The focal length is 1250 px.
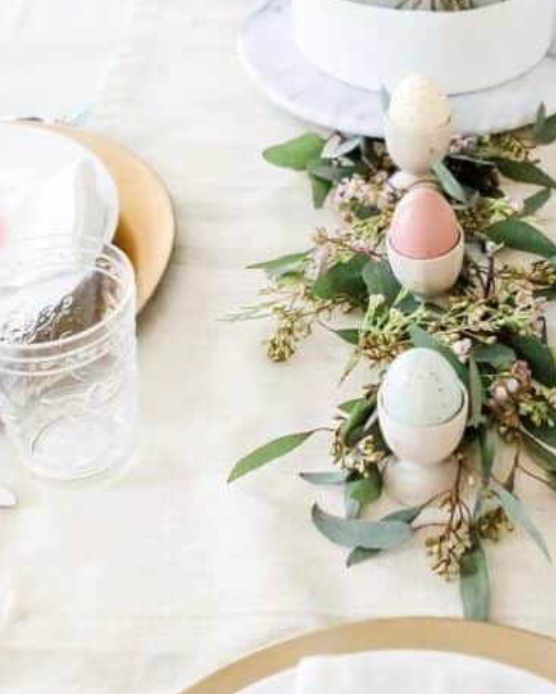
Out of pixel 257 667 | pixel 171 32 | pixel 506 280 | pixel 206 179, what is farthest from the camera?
pixel 171 32

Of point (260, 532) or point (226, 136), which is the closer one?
point (260, 532)

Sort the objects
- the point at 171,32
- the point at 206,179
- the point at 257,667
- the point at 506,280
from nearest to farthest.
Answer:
1. the point at 257,667
2. the point at 506,280
3. the point at 206,179
4. the point at 171,32

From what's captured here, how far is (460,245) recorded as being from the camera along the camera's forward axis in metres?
0.78

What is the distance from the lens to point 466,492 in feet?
2.30

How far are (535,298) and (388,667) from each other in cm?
30

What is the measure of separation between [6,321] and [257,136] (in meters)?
0.32

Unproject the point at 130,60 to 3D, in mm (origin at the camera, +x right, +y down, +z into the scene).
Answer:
(-130, -254, 1111)

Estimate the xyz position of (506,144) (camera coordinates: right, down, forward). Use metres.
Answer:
(0.17, -0.15, 0.93)

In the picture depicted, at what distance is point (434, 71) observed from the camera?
3.16 ft

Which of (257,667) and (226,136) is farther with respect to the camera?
(226,136)

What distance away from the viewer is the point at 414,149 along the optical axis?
85cm

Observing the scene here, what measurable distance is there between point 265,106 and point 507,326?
385 millimetres

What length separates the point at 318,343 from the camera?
821mm

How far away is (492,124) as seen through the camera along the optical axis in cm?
96

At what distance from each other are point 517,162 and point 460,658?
1.48ft

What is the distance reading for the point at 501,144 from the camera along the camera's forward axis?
0.94m

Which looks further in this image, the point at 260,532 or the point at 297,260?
the point at 297,260

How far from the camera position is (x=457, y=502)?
2.26 feet

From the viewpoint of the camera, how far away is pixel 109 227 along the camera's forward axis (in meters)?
0.87

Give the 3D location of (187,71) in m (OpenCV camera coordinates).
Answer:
(-0.08, -0.24, 1.10)

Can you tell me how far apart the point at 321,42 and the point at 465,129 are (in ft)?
0.47

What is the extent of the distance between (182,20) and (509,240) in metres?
0.47
